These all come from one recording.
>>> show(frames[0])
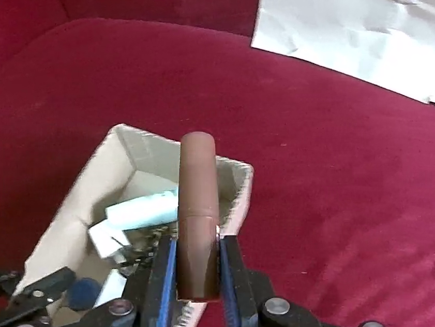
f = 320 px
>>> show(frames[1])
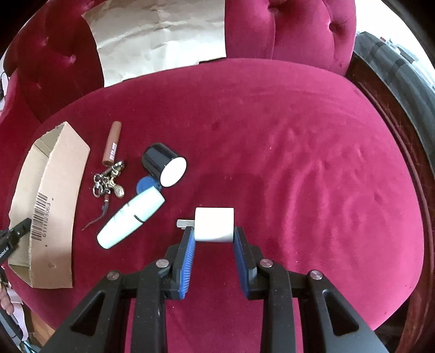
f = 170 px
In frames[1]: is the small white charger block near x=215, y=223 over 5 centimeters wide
no

